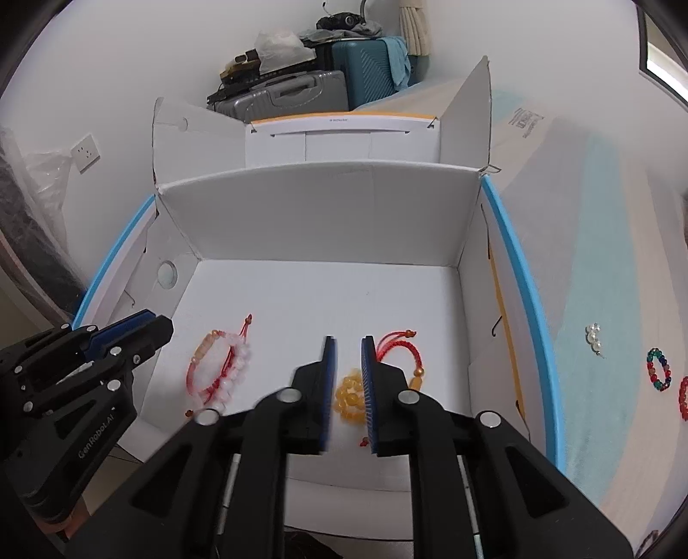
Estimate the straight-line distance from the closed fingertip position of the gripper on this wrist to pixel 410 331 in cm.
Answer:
11.7

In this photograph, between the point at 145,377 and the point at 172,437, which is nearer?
the point at 172,437

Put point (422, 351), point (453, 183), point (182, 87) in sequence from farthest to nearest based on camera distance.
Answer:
point (182, 87) > point (422, 351) > point (453, 183)

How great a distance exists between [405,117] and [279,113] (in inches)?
18.19

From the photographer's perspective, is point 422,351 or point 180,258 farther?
point 180,258

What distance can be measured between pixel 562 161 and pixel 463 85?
50.6 centimetres

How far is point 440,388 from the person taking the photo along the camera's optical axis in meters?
0.198

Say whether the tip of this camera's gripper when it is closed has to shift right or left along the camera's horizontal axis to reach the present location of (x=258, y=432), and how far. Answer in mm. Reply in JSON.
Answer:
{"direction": "left", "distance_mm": 27}

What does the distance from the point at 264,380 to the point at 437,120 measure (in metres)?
0.443

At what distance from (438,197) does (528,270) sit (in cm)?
11.1

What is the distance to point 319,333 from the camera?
241 mm

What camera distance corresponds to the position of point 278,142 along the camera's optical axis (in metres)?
0.407

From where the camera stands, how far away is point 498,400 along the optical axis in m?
0.135

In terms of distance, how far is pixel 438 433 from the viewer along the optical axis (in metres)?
0.058

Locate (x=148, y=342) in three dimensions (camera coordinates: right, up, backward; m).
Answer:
(-0.112, -0.034, -0.112)

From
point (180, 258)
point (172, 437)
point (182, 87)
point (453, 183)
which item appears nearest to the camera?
point (172, 437)

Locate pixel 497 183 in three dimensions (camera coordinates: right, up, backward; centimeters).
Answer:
(26.0, 17.2, -39.9)

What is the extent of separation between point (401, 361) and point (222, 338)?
0.177m

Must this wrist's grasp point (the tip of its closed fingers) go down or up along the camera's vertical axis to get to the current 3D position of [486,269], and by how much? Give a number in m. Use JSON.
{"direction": "up", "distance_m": 0.045}

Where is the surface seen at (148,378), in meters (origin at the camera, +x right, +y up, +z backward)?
(-0.224, -0.109, -0.214)

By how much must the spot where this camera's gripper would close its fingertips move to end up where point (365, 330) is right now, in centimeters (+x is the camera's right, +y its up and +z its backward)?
(1.2, -0.9, -11.0)

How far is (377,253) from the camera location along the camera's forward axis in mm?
275

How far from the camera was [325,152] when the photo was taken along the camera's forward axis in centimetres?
40.5

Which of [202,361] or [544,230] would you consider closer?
[202,361]

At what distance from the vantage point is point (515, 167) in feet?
1.469

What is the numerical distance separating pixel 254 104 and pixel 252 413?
769mm

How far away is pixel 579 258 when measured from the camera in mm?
274
